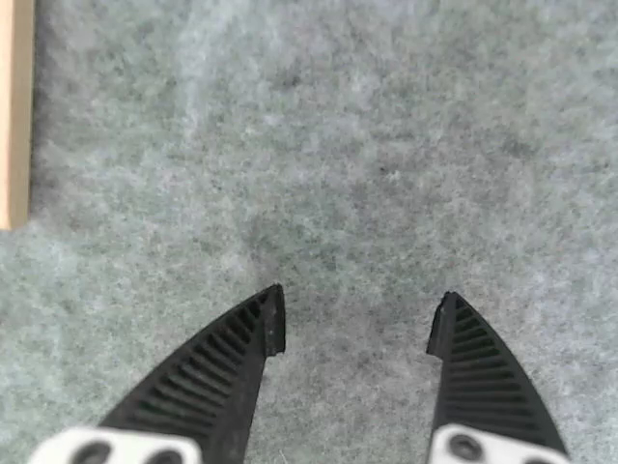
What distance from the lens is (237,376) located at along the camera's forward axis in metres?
0.09

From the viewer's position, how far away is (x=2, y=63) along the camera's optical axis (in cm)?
9.9

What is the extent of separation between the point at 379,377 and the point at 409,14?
0.10 m

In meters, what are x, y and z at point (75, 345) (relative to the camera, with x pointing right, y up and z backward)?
(-0.069, -0.032, -0.125)

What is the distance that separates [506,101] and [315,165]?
5.5cm

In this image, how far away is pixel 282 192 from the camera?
12.0 centimetres

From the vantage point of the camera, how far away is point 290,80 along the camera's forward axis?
0.372 ft

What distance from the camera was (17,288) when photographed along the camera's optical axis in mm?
120

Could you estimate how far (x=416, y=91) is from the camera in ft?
0.38

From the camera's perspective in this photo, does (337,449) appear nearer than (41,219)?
No

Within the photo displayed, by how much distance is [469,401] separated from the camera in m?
0.09

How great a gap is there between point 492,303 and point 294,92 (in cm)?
8.4

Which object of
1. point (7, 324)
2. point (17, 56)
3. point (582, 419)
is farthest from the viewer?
point (582, 419)

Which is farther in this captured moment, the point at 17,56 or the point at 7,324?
the point at 7,324

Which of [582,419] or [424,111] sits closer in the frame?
[424,111]

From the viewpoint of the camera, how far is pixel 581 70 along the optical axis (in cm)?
11.8

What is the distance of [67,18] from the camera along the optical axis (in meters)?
0.11

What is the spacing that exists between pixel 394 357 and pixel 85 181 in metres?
0.10

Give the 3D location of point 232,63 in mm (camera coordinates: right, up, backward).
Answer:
(-22, 43, -111)

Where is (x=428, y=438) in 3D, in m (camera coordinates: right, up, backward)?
(0.035, -0.066, -0.140)

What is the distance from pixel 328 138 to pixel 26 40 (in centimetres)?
7.5

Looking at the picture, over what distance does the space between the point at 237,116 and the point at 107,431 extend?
3.04 inches

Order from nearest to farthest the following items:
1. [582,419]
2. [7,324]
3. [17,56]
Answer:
1. [17,56]
2. [7,324]
3. [582,419]
